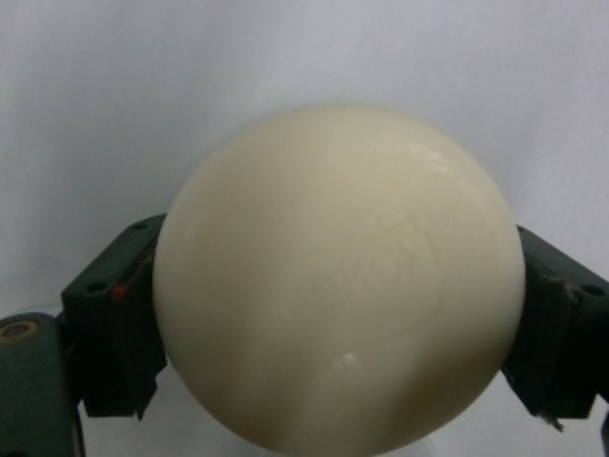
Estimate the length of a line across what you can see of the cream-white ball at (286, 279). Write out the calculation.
Physical size ≈ 6.6 cm
Opposite edges: (155, 279), (522, 279)
Size in the image = 522 - 155 = 367 px
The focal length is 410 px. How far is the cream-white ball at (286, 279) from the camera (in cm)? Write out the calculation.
Depth = focal length × physical size / size in the image = 410 × 6.6 / 367 = 7.4 cm
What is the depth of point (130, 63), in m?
0.098
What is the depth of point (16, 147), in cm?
10.2
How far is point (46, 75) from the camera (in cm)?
9.9
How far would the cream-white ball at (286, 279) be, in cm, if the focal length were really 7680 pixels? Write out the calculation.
Depth = focal length × physical size / size in the image = 7680 × 6.6 / 367 = 138.1 cm
